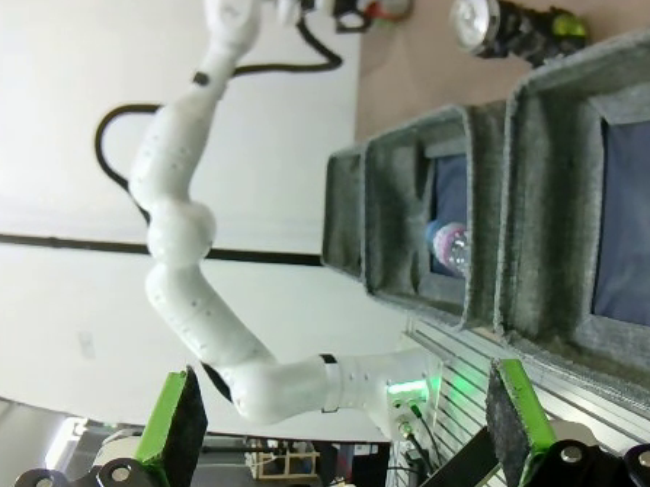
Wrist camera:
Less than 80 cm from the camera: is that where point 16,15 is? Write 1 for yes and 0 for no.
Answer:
0
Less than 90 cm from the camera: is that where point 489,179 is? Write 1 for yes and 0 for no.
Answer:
1
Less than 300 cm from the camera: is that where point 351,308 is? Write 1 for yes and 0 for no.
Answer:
1
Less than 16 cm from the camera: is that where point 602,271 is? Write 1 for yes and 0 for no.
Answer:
0
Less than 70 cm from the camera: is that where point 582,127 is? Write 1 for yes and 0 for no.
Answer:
1
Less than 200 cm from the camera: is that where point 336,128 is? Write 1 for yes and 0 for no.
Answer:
1
